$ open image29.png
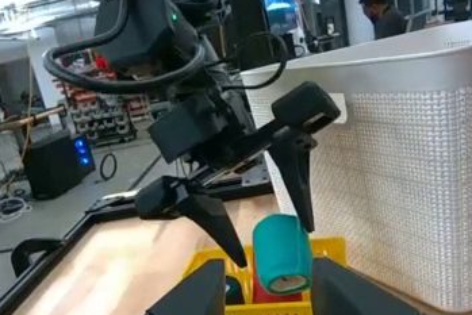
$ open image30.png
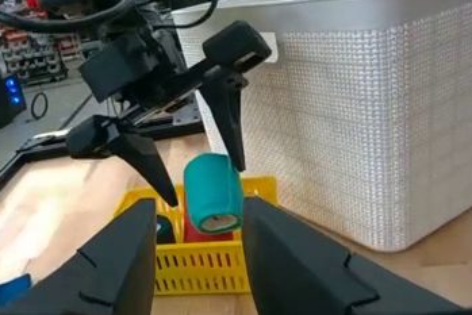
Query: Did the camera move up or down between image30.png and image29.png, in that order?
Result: up
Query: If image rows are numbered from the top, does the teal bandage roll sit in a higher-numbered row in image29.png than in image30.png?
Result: yes
